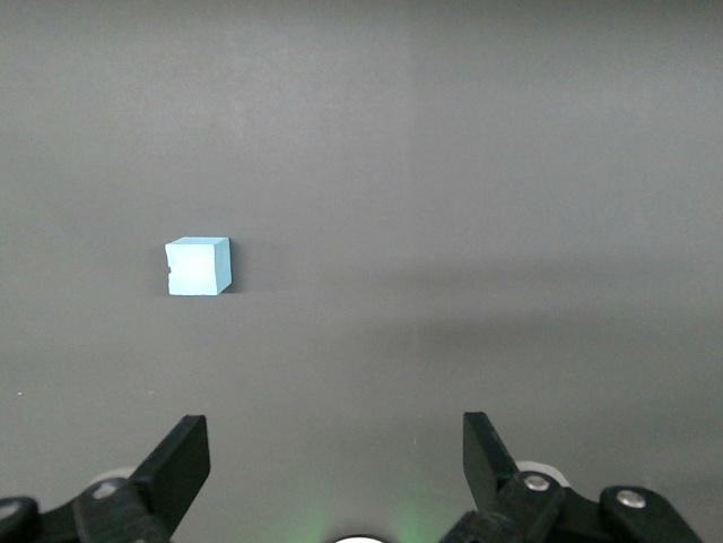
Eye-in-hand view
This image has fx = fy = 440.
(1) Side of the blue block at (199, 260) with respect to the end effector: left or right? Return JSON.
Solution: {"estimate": "left"}
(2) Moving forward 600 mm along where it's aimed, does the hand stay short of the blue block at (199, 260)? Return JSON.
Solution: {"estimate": false}
